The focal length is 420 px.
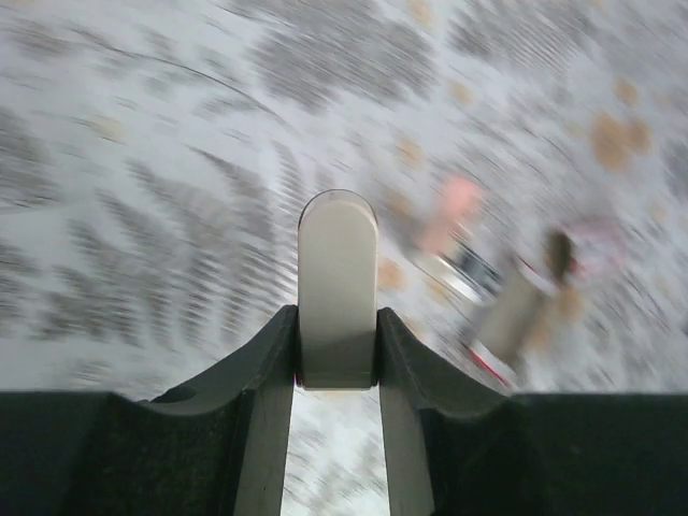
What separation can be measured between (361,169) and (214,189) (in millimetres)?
84

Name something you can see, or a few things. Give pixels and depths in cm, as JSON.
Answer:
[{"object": "blurred pinkish stapler", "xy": [452, 228], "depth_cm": 19.7}]

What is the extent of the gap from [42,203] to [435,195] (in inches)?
8.14

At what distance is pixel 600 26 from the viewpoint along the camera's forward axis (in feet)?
1.132

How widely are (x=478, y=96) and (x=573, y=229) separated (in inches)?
4.50

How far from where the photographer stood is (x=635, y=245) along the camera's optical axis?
344 millimetres

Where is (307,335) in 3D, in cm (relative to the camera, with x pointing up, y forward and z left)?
(-2.1, 12.2, 1.1)

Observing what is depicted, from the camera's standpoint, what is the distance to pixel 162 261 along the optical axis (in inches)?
7.73

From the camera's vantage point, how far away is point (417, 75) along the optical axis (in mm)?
264

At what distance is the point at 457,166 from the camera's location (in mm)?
272

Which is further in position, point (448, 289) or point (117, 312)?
point (448, 289)

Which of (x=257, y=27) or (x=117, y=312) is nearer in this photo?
(x=117, y=312)

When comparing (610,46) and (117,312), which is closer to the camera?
(117,312)

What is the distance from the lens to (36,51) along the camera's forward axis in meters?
0.181

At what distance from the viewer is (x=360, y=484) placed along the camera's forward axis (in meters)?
0.057

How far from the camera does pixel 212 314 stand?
0.669 feet

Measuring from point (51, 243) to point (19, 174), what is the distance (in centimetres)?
3.1

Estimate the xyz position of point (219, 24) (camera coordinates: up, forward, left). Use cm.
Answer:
(12.4, 21.5, 6.6)
